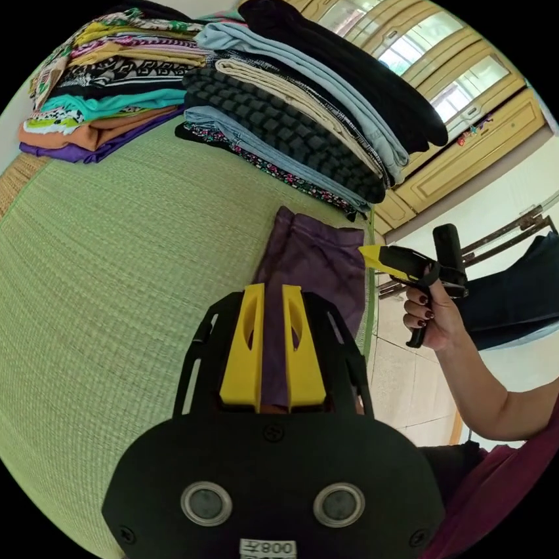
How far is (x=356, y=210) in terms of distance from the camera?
0.443m

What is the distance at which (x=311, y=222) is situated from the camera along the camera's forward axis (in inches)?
14.43

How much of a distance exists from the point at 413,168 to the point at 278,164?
1.558 metres

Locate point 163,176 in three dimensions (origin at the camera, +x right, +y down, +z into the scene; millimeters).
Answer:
(-234, -216, 301)

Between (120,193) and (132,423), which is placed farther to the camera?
(120,193)

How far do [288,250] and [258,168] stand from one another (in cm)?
24.9

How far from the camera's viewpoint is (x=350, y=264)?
14.51 inches

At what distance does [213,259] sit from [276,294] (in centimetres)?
11.6

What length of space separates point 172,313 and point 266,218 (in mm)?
248

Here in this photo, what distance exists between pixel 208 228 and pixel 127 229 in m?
0.142

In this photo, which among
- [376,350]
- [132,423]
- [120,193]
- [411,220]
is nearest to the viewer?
[132,423]

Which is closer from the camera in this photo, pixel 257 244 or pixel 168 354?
pixel 168 354

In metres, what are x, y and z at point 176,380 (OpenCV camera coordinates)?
(-0.139, 0.133, 0.200)

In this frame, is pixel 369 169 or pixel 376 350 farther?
pixel 376 350

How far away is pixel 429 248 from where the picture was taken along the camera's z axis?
1744 millimetres

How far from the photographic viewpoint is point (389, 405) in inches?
49.43

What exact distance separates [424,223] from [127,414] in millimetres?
2363

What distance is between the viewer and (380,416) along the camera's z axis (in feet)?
3.869

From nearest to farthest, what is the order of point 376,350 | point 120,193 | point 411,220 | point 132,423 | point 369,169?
point 132,423 < point 120,193 < point 369,169 < point 376,350 < point 411,220

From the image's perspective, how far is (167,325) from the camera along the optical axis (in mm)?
223

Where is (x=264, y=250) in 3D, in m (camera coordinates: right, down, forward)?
(-0.026, -0.052, 0.331)

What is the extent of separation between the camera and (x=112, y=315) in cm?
19.1

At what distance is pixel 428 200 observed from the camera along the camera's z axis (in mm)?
1409
